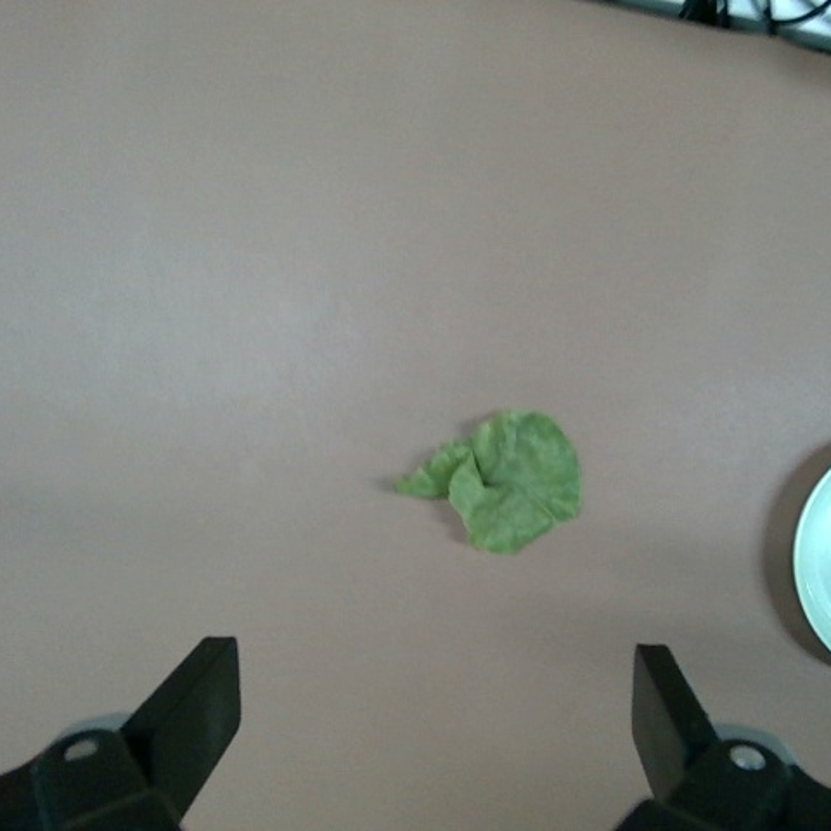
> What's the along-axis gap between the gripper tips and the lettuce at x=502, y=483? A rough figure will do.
About 14 in
